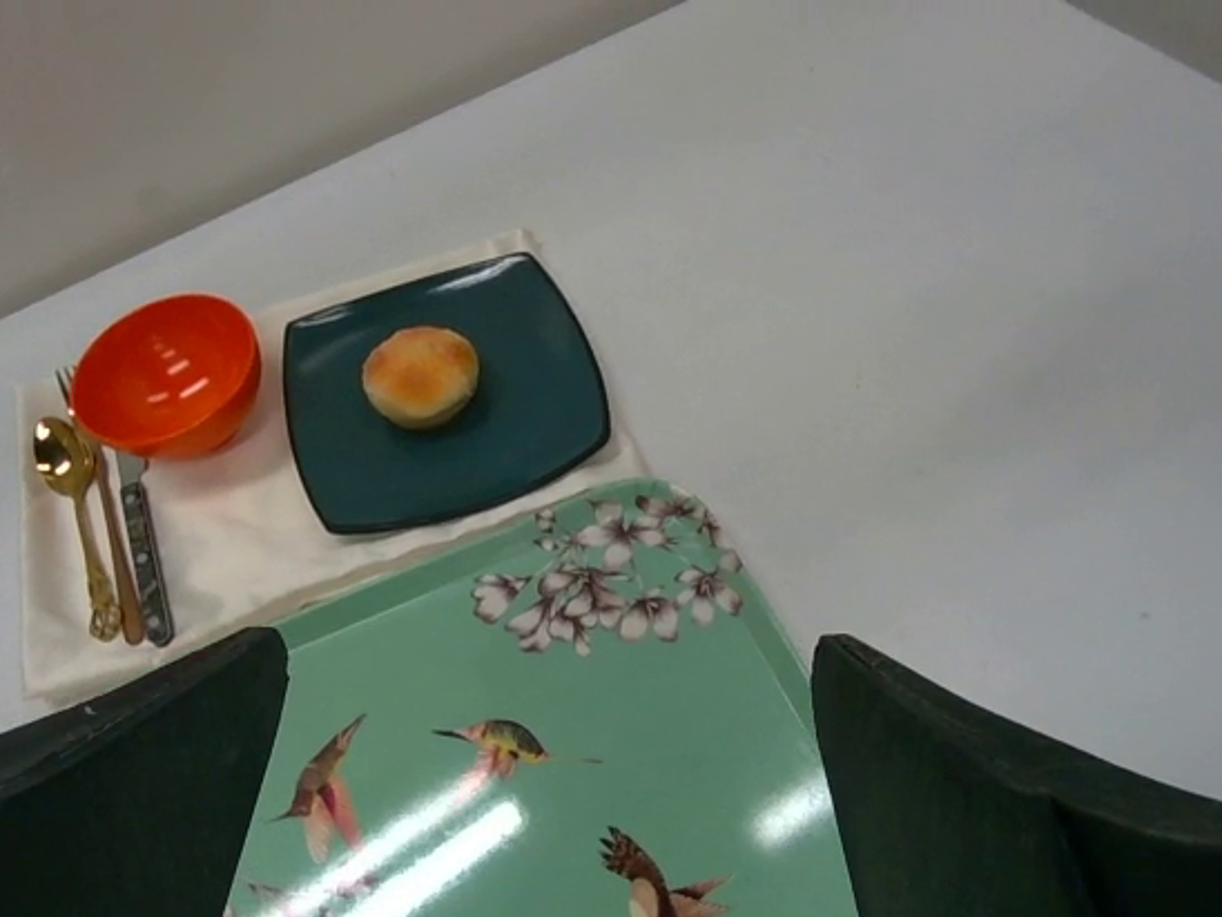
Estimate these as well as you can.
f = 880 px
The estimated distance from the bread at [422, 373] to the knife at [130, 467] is 7.9 inches.
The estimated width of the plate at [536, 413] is 7.3 inches.
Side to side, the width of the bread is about 2.5 inches.
